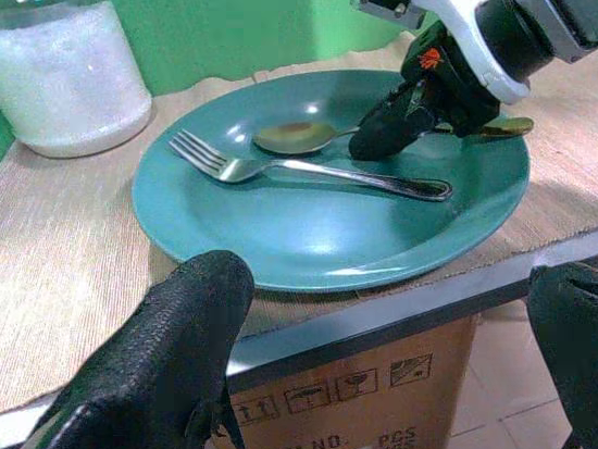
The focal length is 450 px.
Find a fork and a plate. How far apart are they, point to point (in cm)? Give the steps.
Fork: pixel (233, 171), depth ≈ 28.6 cm
Plate: pixel (308, 232), depth ≈ 25.5 cm
Difference across the image ≈ 6.5 cm
Depth difference = 28.6 - 25.5 = 3.1 cm
Distance = sqrt(difference across the image^2 + depth difference^2) = sqrt(6.5^2 + 3.1^2) = 7.2 cm
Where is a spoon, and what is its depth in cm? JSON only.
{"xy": [296, 138], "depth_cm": 30.9}
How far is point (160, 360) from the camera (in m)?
0.063
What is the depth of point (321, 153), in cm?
30.8
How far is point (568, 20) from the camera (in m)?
0.194
